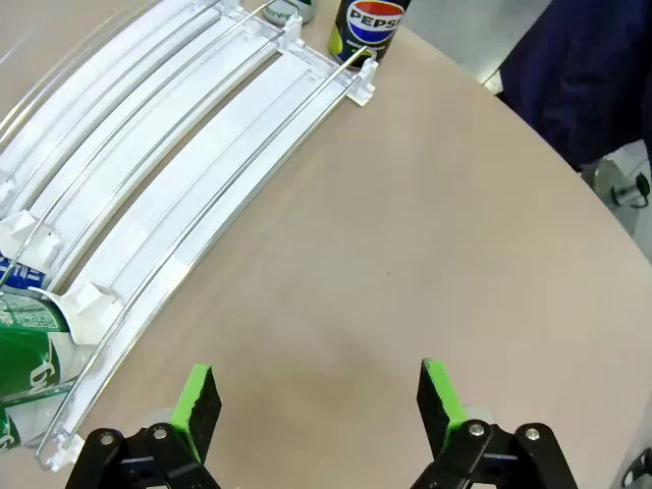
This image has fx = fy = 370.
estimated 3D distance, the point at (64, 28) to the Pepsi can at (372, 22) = 31.8 centimetres
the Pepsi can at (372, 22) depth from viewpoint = 24.3 centimetres
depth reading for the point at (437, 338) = 26.5 centimetres
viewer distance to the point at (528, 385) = 27.1 centimetres
